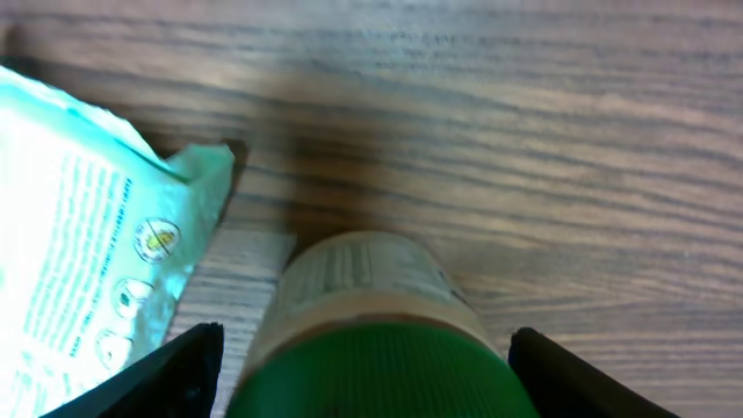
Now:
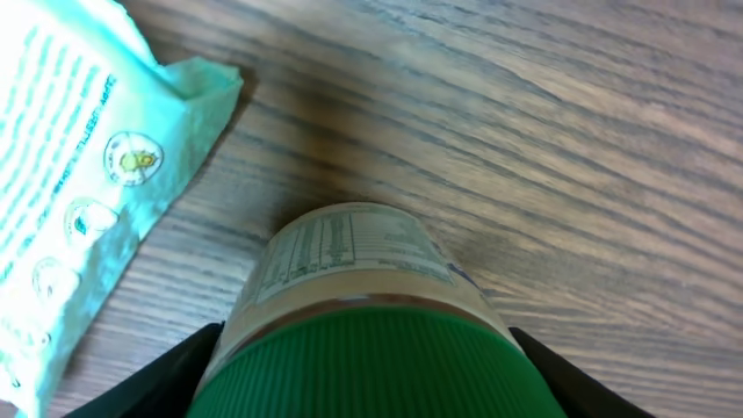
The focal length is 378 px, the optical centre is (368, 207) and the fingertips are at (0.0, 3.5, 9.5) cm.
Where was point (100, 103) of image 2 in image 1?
[123, 201]
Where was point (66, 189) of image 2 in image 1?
[110, 272]
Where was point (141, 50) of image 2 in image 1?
[147, 151]
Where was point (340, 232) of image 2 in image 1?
[334, 264]
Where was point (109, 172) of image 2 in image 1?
[140, 253]
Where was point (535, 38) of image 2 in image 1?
[483, 62]
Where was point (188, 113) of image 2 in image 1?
[192, 193]
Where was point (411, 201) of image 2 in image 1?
[401, 223]
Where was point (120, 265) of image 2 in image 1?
[163, 324]
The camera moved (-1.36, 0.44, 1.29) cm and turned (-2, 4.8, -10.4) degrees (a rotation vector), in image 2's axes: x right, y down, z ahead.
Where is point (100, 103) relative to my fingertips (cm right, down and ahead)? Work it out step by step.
In image 1: (123, 201)
Lens distortion: small
Corrected for the turn = (123, 201) rotated by (2, -4.8, 10.4) degrees = (81, 137)
Shift in y = 137 − 103 = 34 px
Pixels from centre = 137 − 207 = -70 px
Depth = (focal length × move down − pixels from centre × move ahead) / shift = (378 × 0.44 − (-70) × 1.29) / 34 = (166.32 − (-90.3)) / 34 = 256.62 / 34 = 7.5 cm
Right of the camera = (x − centre x) × depth / focal length = (100 − 368) × 7.5 / 378 = -5.3 cm
Down from the camera = (y − centre y) × depth / focal length = (103 − 207) × 7.5 / 378 = -2.1 cm
From the fingertips = (right, down, depth) − fingertips = (-5.3, -2.1, 7.5) − (0.0, 3.5, 9.5) = (-5.3, -5.6, -2.0) cm
Between the fingers? no
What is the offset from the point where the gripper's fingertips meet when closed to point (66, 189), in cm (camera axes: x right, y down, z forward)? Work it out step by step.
In image 1: (110, 272)
Lens distortion: small
Corrected for the turn = (110, 272) rotated by (2, -4.8, 10.4) degrees = (55, 209)
Shift in y = 209 − 189 = 20 px
Pixels from centre = 209 − 207 = 2 px
Depth = (focal length × move down − pixels from centre × move ahead) / shift = (378 × 0.44 − 2 × 1.29) / 20 = (166.32 − 2.58) / 20 = 163.74 / 20 = 8.2 cm
Right of the camera = (x − centre x) × depth / focal length = (66 − 368) × 8.2 / 378 = -6.6 cm
Down from the camera = (y − centre y) × depth / focal length = (189 − 207) × 8.2 / 378 = -0.4 cm
From the fingertips = (right, down, depth) − fingertips = (-6.6, -0.4, 8.2) − (0.0, 3.5, 9.5) = (-6.6, -3.9, -1.3) cm
Between the fingers? no
